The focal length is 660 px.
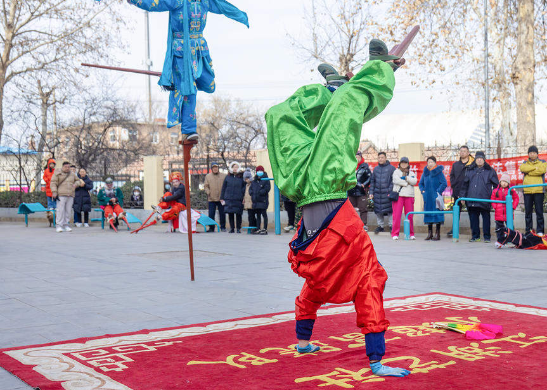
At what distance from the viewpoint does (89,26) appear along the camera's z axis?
25446 mm

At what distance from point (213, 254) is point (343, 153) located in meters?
6.68

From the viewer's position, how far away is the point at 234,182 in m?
14.8

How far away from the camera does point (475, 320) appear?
15.9 ft

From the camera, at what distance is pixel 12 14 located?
2474 cm

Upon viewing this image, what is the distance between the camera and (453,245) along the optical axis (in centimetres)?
1125

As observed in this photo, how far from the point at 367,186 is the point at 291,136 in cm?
932

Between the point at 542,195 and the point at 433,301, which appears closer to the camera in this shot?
the point at 433,301

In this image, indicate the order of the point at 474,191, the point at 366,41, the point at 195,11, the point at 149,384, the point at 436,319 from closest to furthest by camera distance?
the point at 149,384
the point at 436,319
the point at 195,11
the point at 474,191
the point at 366,41

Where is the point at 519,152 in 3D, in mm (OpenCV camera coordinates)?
(5161, -884, 13820)

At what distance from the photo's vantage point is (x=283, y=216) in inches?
620

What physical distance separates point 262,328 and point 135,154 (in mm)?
21937

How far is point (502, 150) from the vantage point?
45.9ft

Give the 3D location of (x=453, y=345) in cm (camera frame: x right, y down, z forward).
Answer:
(112, 94, 413)

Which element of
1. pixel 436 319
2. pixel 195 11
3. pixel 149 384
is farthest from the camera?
pixel 195 11

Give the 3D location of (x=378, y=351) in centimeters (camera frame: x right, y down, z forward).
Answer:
(56, 83, 352)

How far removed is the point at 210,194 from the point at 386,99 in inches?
477

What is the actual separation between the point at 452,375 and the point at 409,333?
3.38ft

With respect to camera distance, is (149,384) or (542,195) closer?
(149,384)

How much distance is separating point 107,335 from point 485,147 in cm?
1227

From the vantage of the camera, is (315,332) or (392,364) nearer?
(392,364)

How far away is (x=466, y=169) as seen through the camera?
11.9m

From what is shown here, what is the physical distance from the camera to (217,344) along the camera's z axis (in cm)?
432
